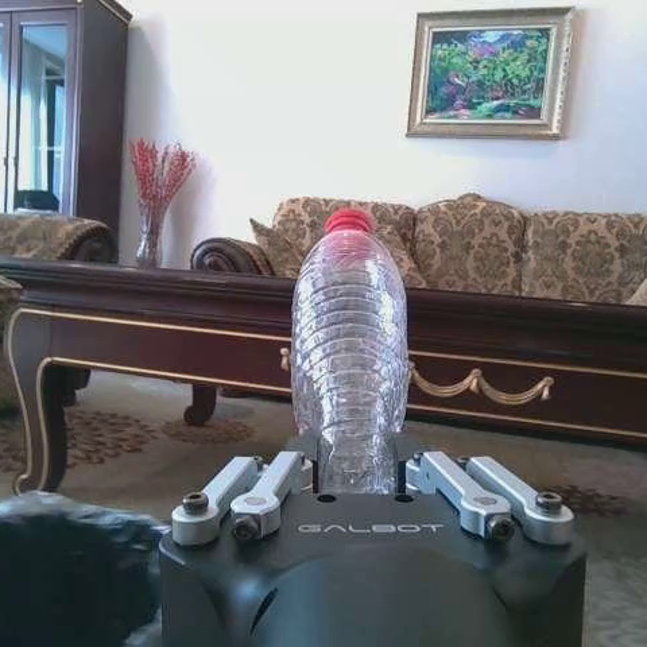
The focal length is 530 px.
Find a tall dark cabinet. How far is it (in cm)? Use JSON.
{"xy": [30, 109], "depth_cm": 311.6}
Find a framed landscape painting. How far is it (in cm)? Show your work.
Location: (491, 74)
Opposite edges: (413, 70), (569, 73)
Span in pixels = sqrt((569 - 413)^2 + (73 - 70)^2) = 156 px
Actual span: about 80.1 cm
Distance from the camera = focal length * actual span / span in pixels = 530 * 80.1 / 156 = 272.1 cm
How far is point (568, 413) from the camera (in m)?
0.837
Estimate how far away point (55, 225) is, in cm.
180.1
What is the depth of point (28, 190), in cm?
316.6
